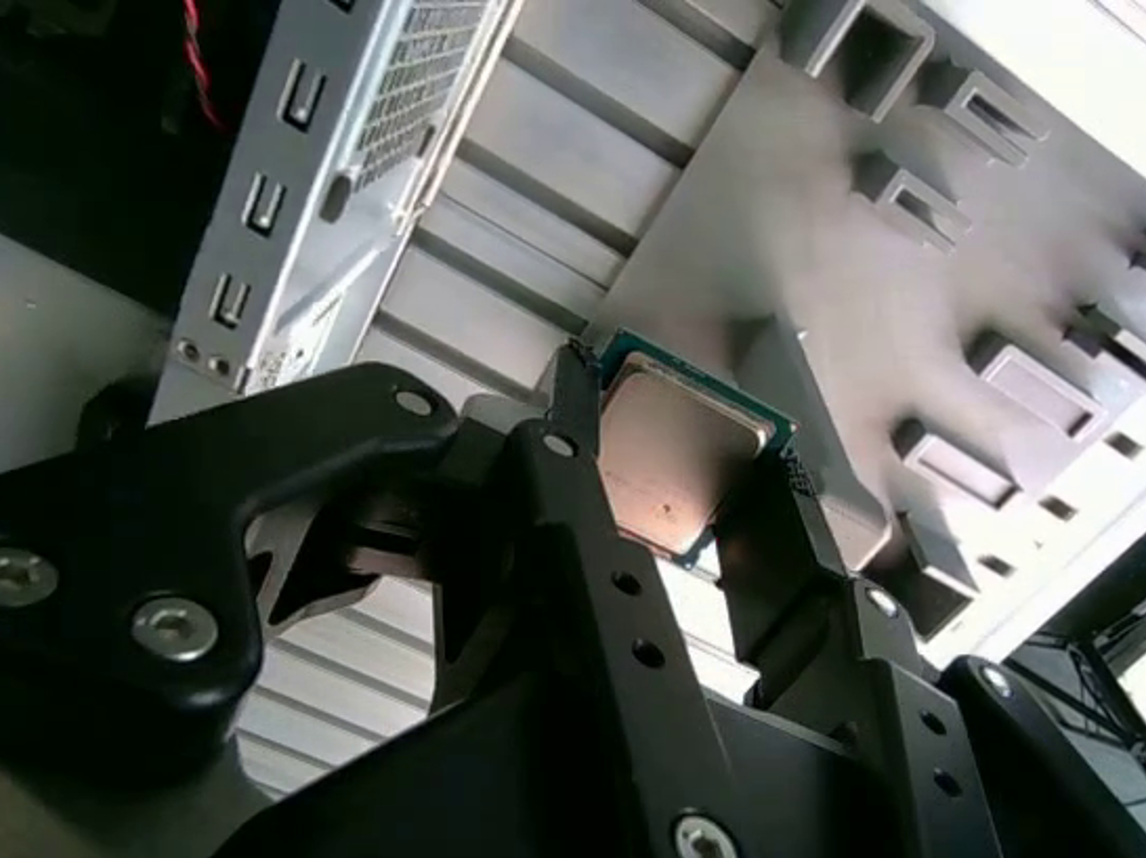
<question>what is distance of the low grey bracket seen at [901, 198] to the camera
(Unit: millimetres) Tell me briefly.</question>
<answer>Along the camera's viewing axis, the low grey bracket seen at [901, 198] is 296 mm out.</answer>
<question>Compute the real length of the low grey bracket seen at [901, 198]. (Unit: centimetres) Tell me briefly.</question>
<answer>A ruler laid along the low grey bracket seen at [901, 198] would read about 4.6 cm.</answer>
